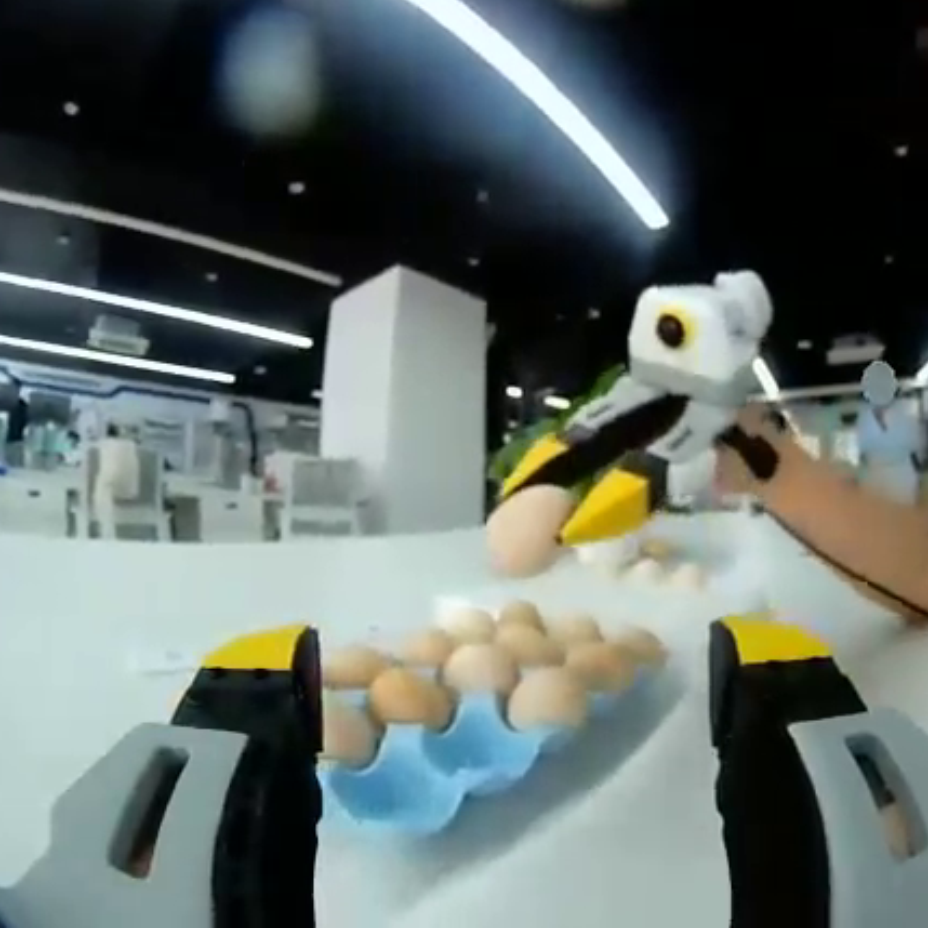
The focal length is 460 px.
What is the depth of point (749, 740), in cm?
6.2
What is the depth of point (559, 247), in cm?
372.7
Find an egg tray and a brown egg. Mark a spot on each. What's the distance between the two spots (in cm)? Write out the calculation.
Egg tray: at (422, 775), depth ≈ 14.6 cm
Brown egg: at (522, 526), depth ≈ 21.8 cm
Offset in the image plane ≈ 10.4 cm
Depth offset = 21.8 - 14.6 = 7.2 cm
Total distance = sqrt(offset in the image plane^2 + depth offset^2) = sqrt(10.4^2 + 7.2^2) = 12.6 cm
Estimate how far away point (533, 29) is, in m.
1.68
